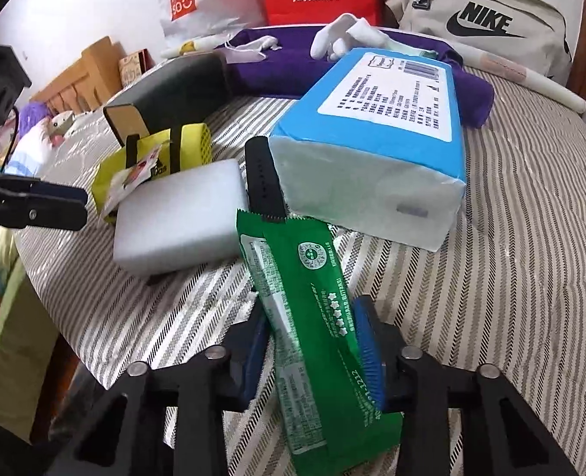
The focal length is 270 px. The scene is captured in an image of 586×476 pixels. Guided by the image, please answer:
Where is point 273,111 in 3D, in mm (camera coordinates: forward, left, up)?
(238, 20, 122)

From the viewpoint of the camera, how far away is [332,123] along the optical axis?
0.357 feet

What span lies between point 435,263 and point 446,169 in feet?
0.19

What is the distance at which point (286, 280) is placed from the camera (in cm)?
11.2

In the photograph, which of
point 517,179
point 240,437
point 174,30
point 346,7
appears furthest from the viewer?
point 174,30

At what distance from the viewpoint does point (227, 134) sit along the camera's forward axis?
0.739 feet

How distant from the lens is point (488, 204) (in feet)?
0.47

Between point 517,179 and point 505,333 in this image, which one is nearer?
point 505,333

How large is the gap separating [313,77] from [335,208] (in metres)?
0.17

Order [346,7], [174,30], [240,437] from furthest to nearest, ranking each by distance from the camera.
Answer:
[174,30] → [346,7] → [240,437]

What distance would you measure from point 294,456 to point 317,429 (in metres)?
0.02

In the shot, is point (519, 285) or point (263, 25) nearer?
point (519, 285)

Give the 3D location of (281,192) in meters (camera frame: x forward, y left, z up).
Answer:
(0.168, 0.008, 0.029)

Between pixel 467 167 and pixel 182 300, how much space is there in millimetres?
215

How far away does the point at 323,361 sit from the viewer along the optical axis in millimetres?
101

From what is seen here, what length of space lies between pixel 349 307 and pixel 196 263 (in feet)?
0.28

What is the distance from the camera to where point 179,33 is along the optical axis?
433mm

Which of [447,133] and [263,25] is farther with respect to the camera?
[263,25]

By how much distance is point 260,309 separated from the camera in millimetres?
108

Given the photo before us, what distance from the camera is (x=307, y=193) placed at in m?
0.13

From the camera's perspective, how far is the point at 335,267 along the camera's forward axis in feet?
0.39

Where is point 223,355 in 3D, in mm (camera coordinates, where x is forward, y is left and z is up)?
(78, 23, -37)

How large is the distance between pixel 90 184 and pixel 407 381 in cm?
32.4
